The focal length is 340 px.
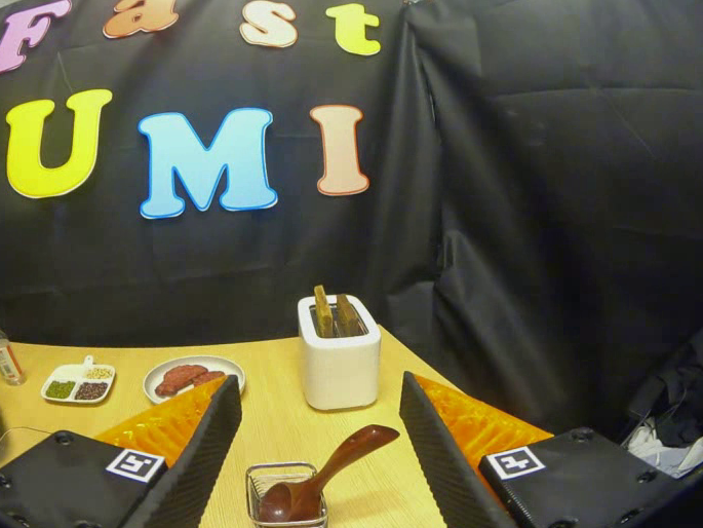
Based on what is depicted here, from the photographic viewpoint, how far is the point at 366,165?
1034 millimetres

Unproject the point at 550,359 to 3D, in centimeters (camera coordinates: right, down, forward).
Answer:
(56.3, 30.8, 77.0)

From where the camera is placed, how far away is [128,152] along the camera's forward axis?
68.3 cm

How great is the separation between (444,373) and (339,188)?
75.6 centimetres

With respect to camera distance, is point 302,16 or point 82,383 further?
point 302,16

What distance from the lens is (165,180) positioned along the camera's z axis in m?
0.750

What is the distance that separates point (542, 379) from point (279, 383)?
714 millimetres

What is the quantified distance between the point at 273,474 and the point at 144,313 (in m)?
0.662

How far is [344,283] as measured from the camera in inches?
41.67

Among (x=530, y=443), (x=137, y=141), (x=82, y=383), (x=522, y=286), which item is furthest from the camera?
(x=522, y=286)

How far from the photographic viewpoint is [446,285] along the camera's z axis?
39.69 inches

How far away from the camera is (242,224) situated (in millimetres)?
880

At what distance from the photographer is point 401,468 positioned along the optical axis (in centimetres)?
37.9

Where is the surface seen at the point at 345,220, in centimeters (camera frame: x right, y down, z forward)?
(-1.8, -15.5, 102.9)

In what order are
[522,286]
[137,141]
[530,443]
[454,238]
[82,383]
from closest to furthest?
1. [530,443]
2. [82,383]
3. [137,141]
4. [522,286]
5. [454,238]

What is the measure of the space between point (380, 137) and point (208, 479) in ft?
3.706

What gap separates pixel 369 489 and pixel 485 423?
0.370m

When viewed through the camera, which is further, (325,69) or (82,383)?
(325,69)

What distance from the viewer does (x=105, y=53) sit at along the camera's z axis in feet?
1.824

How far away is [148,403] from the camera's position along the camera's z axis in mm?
486

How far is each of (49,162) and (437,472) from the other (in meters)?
1.008

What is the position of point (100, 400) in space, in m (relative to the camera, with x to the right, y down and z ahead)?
(-0.465, 0.310, 0.440)
